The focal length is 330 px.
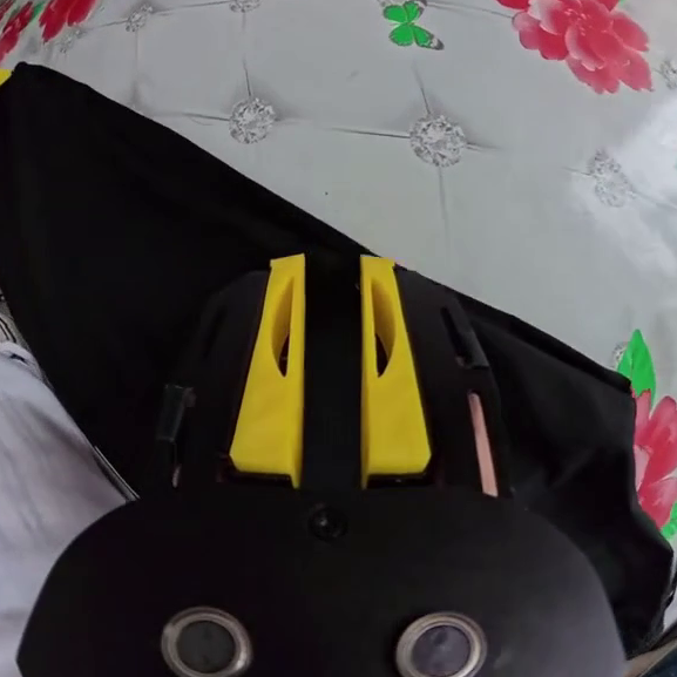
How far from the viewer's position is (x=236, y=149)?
244 millimetres

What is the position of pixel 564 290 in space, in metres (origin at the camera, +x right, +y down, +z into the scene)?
(0.182, -0.030, 0.228)

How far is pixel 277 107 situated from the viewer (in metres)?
0.232

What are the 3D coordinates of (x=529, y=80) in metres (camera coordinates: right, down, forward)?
(0.172, -0.208, 0.197)

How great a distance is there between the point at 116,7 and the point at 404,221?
0.485m

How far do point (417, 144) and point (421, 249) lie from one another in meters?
0.084

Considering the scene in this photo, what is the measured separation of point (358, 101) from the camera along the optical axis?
22.2 centimetres

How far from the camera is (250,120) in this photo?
0.777 feet

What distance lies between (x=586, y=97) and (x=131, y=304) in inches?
17.89

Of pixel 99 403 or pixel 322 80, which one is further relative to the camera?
pixel 99 403

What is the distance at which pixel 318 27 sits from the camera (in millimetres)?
210

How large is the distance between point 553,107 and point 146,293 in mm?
394

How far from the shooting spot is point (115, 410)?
0.921 feet

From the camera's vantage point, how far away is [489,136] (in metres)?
0.214

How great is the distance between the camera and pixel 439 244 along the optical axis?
23.6 cm

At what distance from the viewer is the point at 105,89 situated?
0.247 m

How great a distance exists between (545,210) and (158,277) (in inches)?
12.90

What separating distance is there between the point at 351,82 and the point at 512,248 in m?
0.190

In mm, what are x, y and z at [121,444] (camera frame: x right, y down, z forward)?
(-214, 117, 285)

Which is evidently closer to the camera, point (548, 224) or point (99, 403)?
point (548, 224)
